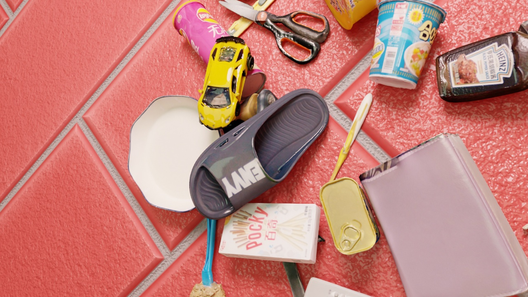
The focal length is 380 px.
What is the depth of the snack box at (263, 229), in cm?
59.0
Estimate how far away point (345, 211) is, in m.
0.521
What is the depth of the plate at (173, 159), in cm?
66.9
